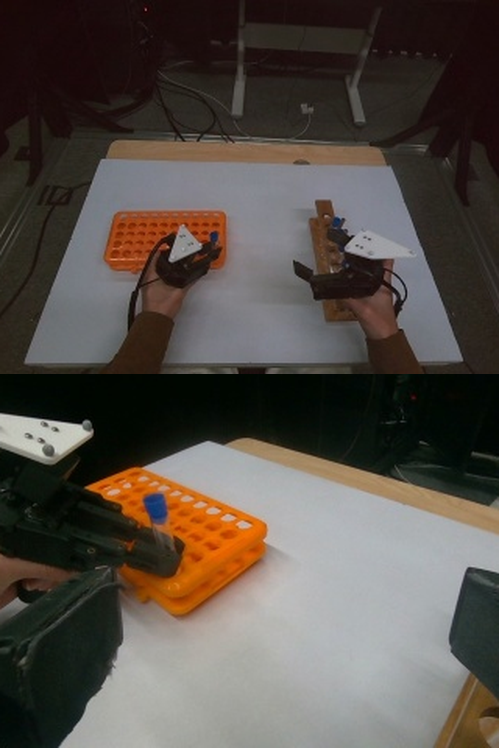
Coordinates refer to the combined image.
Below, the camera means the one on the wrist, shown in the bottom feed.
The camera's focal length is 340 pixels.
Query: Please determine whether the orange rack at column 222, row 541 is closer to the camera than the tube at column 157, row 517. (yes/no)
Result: No
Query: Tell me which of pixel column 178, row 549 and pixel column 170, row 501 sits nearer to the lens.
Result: Pixel column 178, row 549
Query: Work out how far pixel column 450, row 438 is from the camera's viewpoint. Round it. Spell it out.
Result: One hundred sixty-three centimetres
